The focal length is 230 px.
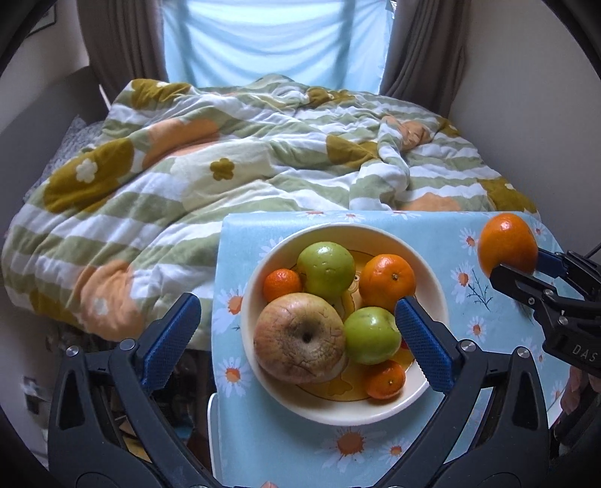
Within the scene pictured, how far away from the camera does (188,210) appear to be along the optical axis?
52.8 centimetres

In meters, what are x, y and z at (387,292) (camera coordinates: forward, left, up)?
(0.189, -0.078, -0.056)

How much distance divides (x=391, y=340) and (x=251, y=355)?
113 millimetres

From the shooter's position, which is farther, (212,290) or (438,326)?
(212,290)

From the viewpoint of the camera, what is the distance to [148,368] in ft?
0.182

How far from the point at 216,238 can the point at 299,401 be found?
335 millimetres

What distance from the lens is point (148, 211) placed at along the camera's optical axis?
1.586ft

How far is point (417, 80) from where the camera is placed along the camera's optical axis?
1039mm

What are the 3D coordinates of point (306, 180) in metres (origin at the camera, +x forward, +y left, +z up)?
(0.600, -0.019, 0.129)

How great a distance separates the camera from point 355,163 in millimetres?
630

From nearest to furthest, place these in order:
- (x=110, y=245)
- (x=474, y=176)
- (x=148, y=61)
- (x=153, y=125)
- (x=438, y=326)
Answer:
(x=438, y=326) < (x=110, y=245) < (x=153, y=125) < (x=474, y=176) < (x=148, y=61)

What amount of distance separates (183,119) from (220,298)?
60.5 cm

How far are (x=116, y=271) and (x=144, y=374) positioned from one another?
0.529 metres

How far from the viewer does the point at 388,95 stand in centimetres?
117.5

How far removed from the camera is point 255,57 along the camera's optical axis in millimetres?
1040

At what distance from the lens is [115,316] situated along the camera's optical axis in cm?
36.1

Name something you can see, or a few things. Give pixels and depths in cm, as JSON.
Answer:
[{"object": "rumpled flowered quilt", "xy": [244, 169], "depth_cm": 58.7}, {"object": "wrinkled apple", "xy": [301, 336], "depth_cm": 15.1}, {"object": "cream bowl", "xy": [432, 293], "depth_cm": 20.8}]

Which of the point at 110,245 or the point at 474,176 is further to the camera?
the point at 474,176
